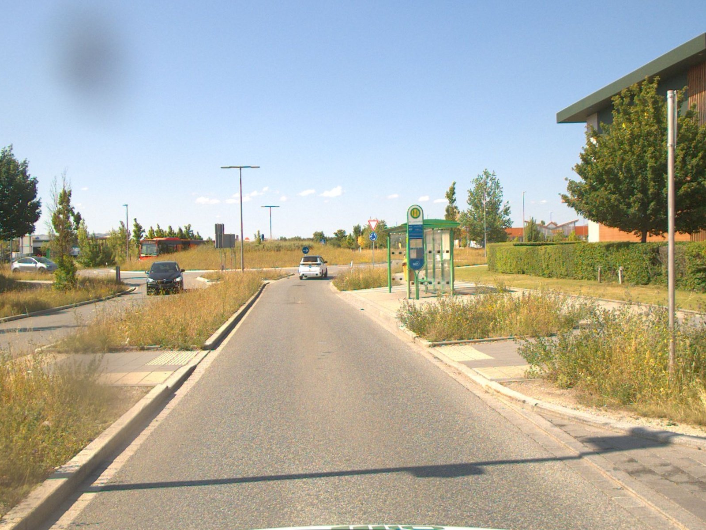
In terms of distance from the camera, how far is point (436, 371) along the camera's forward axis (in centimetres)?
994

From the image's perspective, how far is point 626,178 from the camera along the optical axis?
78.0 ft

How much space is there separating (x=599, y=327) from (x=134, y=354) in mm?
7335

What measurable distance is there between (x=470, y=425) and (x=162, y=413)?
3096mm

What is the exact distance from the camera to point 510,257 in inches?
1527

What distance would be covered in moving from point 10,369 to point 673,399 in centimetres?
669

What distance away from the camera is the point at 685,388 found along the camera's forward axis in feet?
23.1

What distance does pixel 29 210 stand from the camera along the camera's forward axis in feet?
149

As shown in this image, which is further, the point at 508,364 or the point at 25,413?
the point at 508,364

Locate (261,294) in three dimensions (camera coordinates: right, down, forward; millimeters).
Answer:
(-4214, 1304, 32703)

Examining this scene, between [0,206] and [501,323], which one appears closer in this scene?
[501,323]

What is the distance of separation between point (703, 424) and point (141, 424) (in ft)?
16.8

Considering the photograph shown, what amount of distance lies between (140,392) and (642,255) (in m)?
19.8

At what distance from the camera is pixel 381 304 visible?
21.9 metres

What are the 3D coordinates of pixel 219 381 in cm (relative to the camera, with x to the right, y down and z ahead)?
(-170, 142, 911)

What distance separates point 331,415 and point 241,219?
40.8 meters

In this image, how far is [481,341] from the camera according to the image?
1264 centimetres

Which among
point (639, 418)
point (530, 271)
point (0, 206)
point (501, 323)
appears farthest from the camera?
point (0, 206)

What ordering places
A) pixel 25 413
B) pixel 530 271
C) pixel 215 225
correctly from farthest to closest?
pixel 215 225
pixel 530 271
pixel 25 413

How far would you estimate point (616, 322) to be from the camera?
8.41 meters

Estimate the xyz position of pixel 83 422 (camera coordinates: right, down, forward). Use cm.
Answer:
(-229, 128, 607)

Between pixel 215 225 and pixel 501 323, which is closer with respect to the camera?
pixel 501 323

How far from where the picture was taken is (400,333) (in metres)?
15.3
